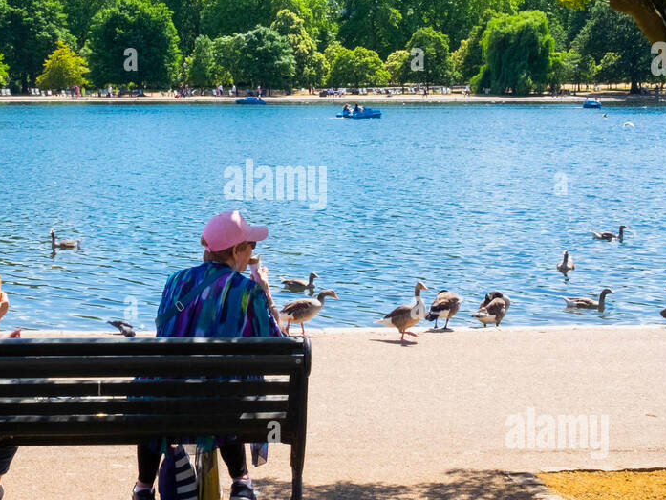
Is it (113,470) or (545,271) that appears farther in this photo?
(545,271)

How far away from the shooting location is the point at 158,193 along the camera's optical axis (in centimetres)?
4367

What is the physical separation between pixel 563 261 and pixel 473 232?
8.00 m

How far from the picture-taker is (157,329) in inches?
231

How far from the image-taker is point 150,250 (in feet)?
94.3

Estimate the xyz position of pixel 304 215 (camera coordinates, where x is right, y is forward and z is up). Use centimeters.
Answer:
(-96, 3689, 114)

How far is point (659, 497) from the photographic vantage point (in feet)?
23.0

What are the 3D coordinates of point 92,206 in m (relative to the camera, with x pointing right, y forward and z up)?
(-8.62, 39.46, 1.57)

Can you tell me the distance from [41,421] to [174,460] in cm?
85

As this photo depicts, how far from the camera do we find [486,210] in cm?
3878

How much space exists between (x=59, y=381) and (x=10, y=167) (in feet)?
171

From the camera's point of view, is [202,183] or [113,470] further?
[202,183]

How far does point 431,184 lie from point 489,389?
129ft

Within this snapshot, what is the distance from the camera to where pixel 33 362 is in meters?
5.30

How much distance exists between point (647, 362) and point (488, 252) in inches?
691

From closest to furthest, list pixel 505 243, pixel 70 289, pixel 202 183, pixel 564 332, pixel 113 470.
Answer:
1. pixel 113 470
2. pixel 564 332
3. pixel 70 289
4. pixel 505 243
5. pixel 202 183

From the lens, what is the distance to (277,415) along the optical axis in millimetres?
5510

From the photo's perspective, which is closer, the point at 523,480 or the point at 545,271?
the point at 523,480

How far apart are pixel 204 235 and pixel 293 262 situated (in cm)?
2049

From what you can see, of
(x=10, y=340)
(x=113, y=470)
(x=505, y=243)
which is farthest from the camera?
(x=505, y=243)

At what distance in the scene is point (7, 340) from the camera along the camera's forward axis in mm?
5294

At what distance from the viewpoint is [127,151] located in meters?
67.1

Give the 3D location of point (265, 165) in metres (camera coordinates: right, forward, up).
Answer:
(-3.55, 57.92, 4.39)
